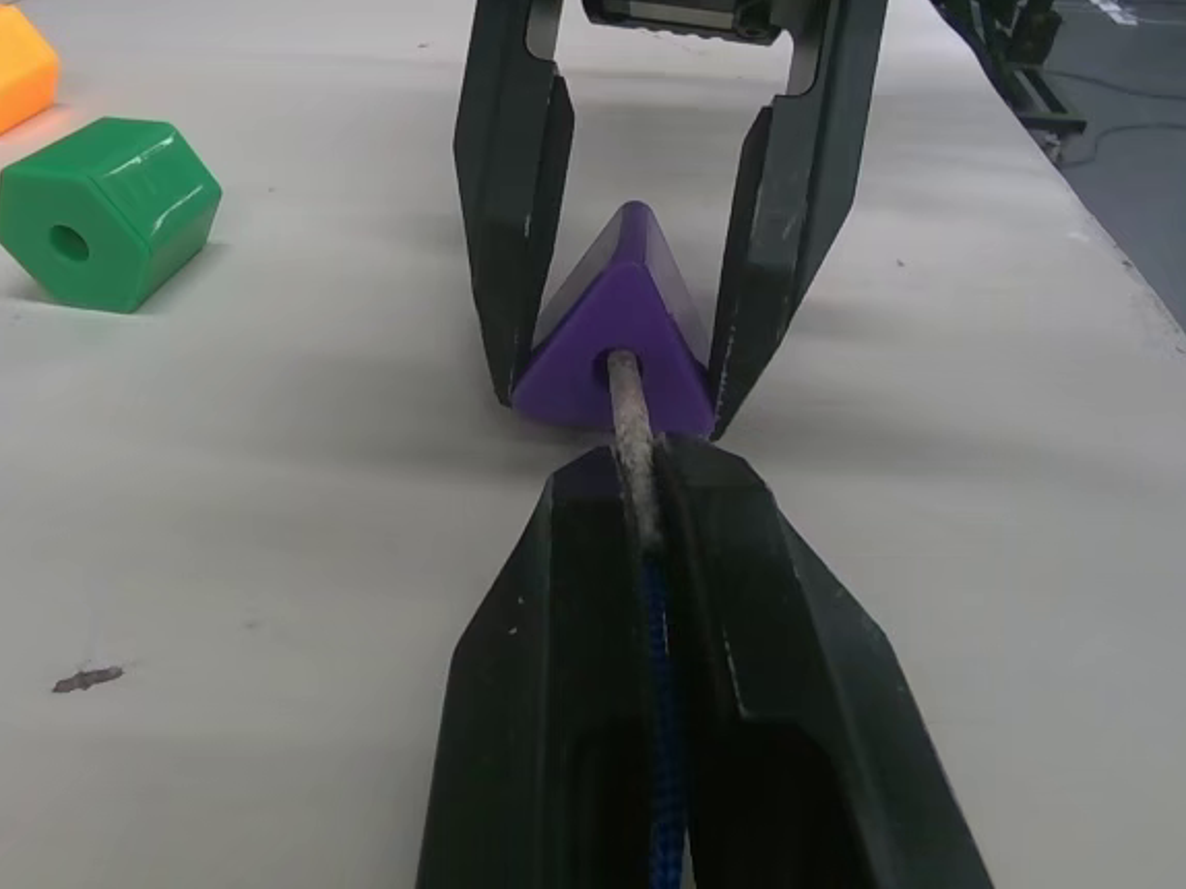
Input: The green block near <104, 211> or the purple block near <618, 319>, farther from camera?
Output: green block
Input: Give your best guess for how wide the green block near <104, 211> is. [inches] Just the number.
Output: 1.5
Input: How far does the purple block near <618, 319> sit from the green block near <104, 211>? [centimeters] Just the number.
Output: 9.8
